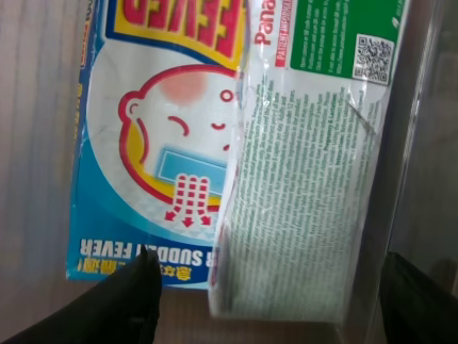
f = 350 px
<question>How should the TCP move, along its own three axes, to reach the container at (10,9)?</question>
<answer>It's 0.115m to the left, 0.066m up and 0.090m forward.</answer>
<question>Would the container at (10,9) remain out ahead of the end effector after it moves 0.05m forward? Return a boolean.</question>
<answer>true</answer>
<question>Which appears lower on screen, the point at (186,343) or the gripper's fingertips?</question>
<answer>The point at (186,343) is lower in the image.</answer>
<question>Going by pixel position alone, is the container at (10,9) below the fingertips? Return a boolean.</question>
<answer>False.</answer>
